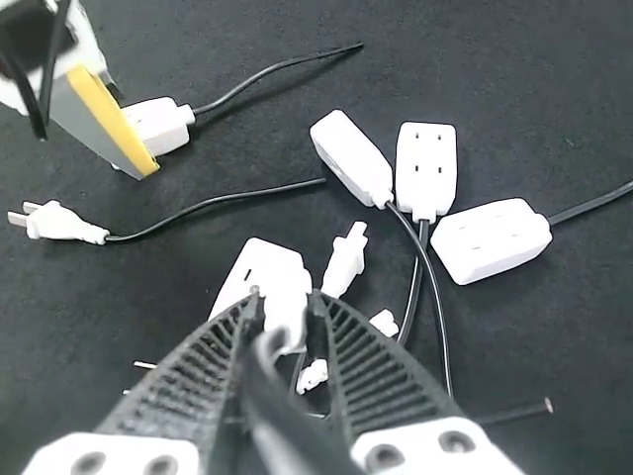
Which horizontal direction does the small plug seen at (x=346, y=264) take toward the white plug seen at (x=482, y=241) in this image, right or left? -> right
Is the white plug seen at (x=482, y=241) narrow enough to fit between gripper fingers that open to 2 cm? -> no
